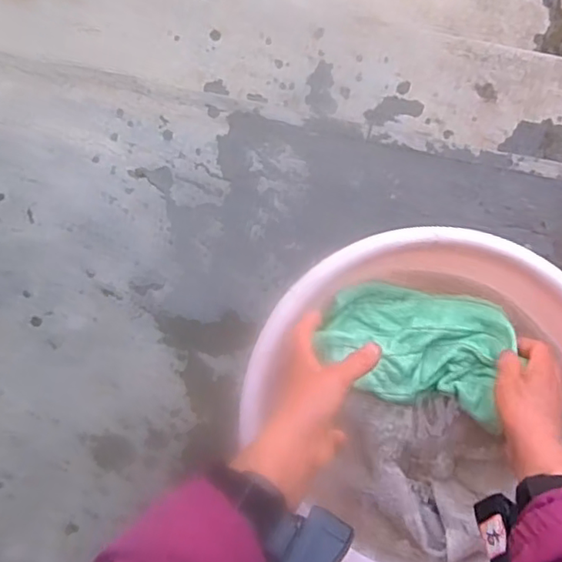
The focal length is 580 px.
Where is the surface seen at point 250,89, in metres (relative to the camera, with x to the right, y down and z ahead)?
(-0.047, -0.294, 0.899)

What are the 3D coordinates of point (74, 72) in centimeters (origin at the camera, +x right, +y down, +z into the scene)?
(-24.1, -24.3, 68.2)

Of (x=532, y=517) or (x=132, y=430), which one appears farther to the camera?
(x=132, y=430)

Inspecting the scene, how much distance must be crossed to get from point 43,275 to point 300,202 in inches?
11.65

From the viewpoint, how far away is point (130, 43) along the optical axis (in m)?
0.91

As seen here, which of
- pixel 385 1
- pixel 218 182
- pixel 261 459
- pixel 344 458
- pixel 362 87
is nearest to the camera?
pixel 261 459

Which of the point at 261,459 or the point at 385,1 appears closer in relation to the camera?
the point at 261,459

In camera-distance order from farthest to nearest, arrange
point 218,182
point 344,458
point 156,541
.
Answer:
point 218,182
point 344,458
point 156,541

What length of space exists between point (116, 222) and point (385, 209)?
30.0 cm

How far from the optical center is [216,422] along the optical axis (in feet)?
2.02

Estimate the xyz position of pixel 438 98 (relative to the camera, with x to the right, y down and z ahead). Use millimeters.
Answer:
(238, -275, 882)

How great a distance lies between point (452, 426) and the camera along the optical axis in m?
0.56

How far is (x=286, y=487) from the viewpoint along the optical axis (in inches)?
15.15

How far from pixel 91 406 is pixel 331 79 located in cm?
59.0

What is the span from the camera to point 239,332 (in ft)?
2.07

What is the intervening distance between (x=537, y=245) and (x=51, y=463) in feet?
1.86

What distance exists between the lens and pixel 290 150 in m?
0.67

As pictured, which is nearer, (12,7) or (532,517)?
(532,517)

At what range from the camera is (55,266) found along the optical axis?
25.42 inches

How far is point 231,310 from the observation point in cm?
63.3

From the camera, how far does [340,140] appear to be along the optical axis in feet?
2.18

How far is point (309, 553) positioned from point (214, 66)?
2.455 ft

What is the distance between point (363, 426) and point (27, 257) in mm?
408
